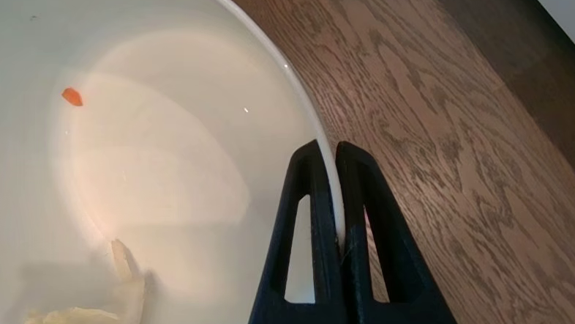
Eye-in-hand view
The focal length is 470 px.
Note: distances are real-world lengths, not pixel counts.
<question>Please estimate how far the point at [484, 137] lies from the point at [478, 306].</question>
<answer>24.6 centimetres</answer>
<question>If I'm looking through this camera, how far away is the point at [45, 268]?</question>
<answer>16.0 centimetres</answer>
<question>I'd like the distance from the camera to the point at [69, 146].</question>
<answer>16.7 centimetres</answer>
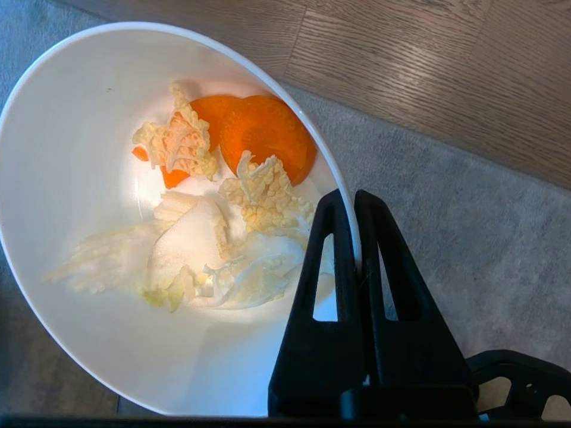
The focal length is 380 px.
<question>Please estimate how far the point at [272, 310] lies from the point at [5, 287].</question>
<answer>101.7 centimetres</answer>
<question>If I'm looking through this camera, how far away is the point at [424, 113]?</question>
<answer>68.0 centimetres</answer>
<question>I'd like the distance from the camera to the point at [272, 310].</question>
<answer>15.8 centimetres</answer>
